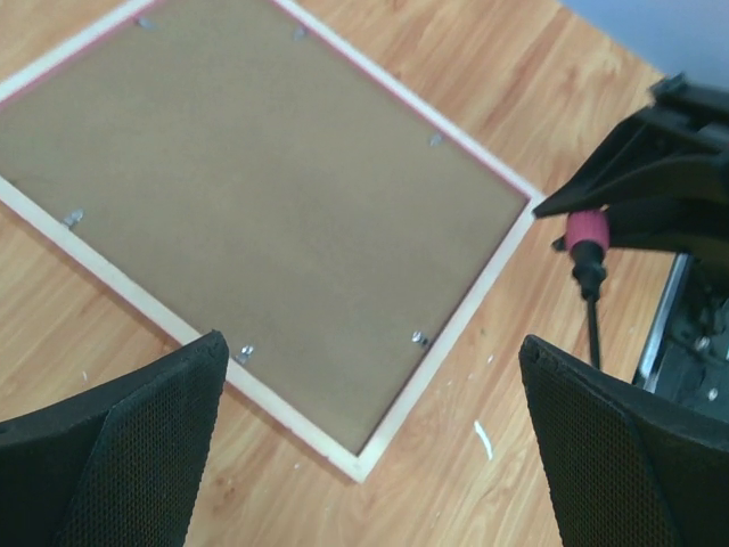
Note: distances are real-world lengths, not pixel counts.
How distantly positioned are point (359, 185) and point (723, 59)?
55.5 cm

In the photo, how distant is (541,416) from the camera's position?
12.8 cm

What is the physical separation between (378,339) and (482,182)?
20.0 centimetres

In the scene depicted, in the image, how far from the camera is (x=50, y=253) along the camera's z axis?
39.2cm

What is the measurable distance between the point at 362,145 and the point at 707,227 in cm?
31.7

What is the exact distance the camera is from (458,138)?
509 millimetres

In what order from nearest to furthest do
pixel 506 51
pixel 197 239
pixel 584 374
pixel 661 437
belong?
pixel 661 437, pixel 584 374, pixel 197 239, pixel 506 51

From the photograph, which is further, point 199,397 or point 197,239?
point 197,239

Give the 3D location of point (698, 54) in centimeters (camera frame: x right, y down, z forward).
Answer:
(45.1, -29.6, 65.2)

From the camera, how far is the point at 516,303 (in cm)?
47.3

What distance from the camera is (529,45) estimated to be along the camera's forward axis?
23.54 inches

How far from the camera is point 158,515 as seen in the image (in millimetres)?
104

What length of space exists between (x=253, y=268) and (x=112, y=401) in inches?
12.93

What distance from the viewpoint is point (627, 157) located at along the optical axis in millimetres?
264

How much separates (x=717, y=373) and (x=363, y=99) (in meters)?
0.46

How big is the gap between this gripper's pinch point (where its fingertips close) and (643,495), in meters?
0.09

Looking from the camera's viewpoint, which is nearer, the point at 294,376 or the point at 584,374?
the point at 584,374

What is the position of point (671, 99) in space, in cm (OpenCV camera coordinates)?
(15.9, -9.0, 25.1)

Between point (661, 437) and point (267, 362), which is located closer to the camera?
point (661, 437)

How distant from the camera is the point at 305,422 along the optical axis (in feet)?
1.27

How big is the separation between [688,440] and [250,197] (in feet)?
1.33

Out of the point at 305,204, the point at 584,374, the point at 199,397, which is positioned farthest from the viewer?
the point at 305,204

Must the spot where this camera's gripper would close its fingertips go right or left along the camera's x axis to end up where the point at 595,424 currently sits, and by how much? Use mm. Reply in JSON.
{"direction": "right", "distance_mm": 44}

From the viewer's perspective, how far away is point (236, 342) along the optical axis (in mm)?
394

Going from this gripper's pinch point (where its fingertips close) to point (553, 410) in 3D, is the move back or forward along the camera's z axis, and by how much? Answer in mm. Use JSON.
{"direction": "back", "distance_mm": 31}

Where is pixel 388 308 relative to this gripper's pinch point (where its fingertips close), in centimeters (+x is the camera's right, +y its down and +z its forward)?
(2.0, 1.0, 28.3)

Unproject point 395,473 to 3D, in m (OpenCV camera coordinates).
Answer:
(0.025, 0.162, 0.397)
